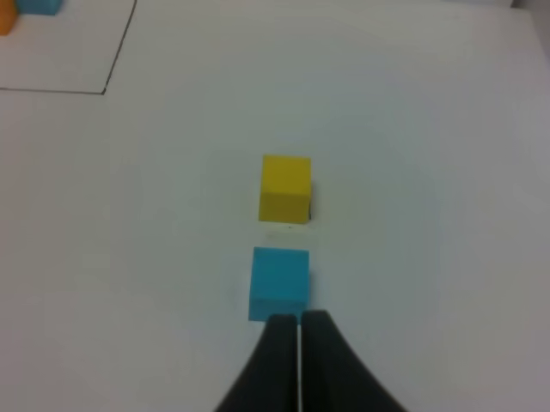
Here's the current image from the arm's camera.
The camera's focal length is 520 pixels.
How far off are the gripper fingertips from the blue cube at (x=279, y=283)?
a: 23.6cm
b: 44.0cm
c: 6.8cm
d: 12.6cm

a: 23.6cm

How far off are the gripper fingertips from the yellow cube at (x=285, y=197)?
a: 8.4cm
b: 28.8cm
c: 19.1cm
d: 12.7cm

b: 28.8cm

